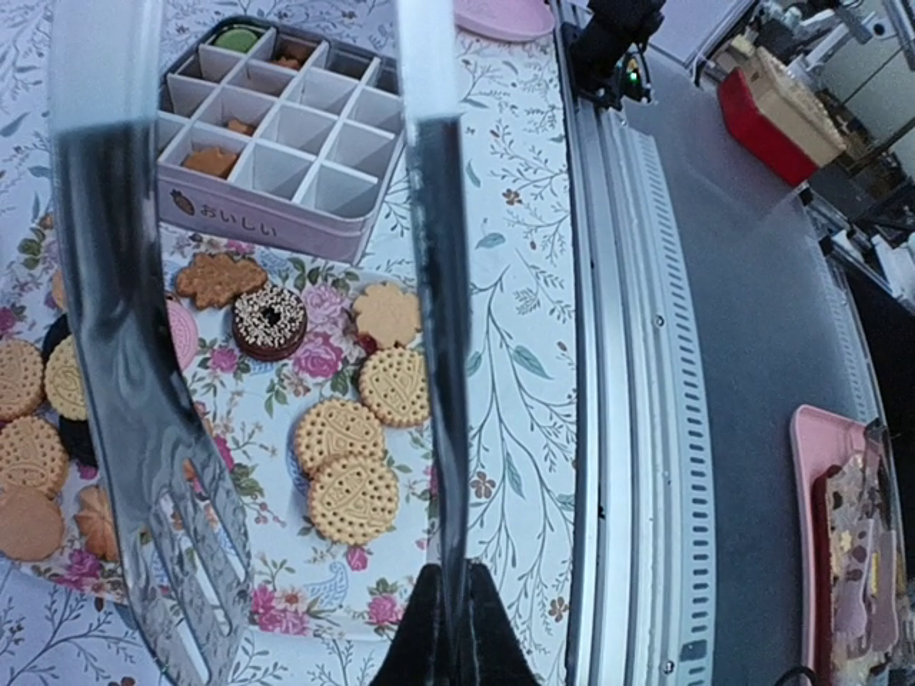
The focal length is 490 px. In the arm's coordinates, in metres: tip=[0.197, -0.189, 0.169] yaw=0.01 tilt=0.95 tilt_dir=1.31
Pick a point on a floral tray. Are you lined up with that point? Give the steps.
Floral tray: at (319, 586)
Where the gripper would land if lowered straight down: (345, 565)
Error right in the image ≈ -0.014 m
Error up in the image ≈ -0.012 m
Image right, in the arm's axes = (cos(yaw), sin(yaw)) = (cos(0.01), sin(0.01)) = (1.000, 0.010)
Image up, in the arm's axes = (-sin(yaw), cos(yaw)) = (-0.010, 1.000)
Move = error right × image right + error up × image up = -0.014 × (1.000, 0.010) + (-0.012) × (-0.010, 1.000) = (-0.014, -0.012) m
New position = tip + move = (0.197, -0.189) + (-0.014, -0.012) = (0.183, -0.201) m
Length of the move = √((-0.014)² + (-0.012)²) = 0.018 m
Lined up (within 0.02 m)? 0.018 < 0.02, so yes
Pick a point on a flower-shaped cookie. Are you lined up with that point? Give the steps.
Flower-shaped cookie: at (386, 310)
Where the gripper would land if lowered straight down: (345, 565)
Error right in the image ≈ 0.012 m
Error up in the image ≈ 0.148 m
Image right, in the arm's axes = (cos(yaw), sin(yaw)) = (cos(0.01), sin(0.01)) = (1.000, 0.010)
Image up, in the arm's axes = (-sin(yaw), cos(yaw)) = (-0.010, 1.000)
Move = error right × image right + error up × image up = 0.012 × (1.000, 0.010) + 0.148 × (-0.010, 1.000) = (0.011, 0.148) m
New position = tip + move = (0.197, -0.189) + (0.011, 0.148) = (0.208, -0.041) m
Length of the move = √(0.011² + 0.148²) = 0.148 m
Lined up (within 0.02 m)? 0.148 ≥ 0.02, so no
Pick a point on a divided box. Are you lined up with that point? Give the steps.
Divided box: at (303, 189)
Where the gripper would land if lowered straight down: (345, 565)
Error right in the image ≈ -0.050 m
Error up in the image ≈ 0.199 m
Image right, in the arm's axes = (cos(yaw), sin(yaw)) = (cos(0.01), sin(0.01)) = (1.000, 0.010)
Image up, in the arm's axes = (-sin(yaw), cos(yaw)) = (-0.010, 1.000)
Move = error right × image right + error up × image up = -0.050 × (1.000, 0.010) + 0.199 × (-0.010, 1.000) = (-0.052, 0.199) m
New position = tip + move = (0.197, -0.189) + (-0.052, 0.199) = (0.145, 0.010) m
Length of the move = √((-0.052)² + 0.199²) = 0.206 m
Lined up (within 0.02 m)? 0.206 ≥ 0.02, so no
